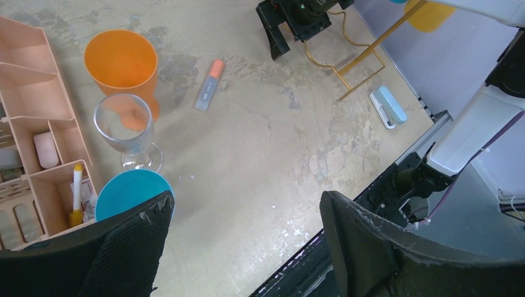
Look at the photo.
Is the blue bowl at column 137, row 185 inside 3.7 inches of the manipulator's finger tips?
No.
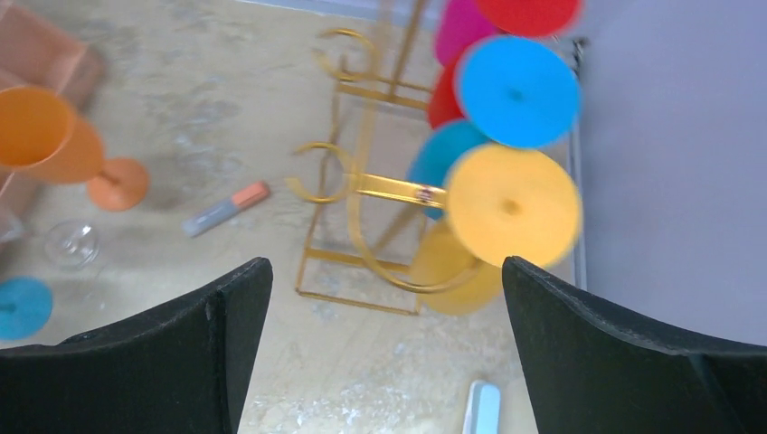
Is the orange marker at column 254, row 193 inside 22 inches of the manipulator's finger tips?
Yes.
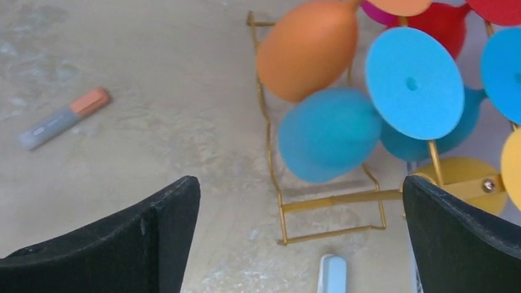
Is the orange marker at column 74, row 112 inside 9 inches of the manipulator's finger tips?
No.
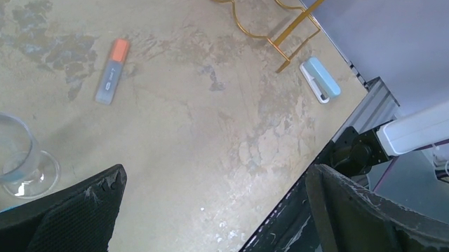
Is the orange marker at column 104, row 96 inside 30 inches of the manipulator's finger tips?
Yes.
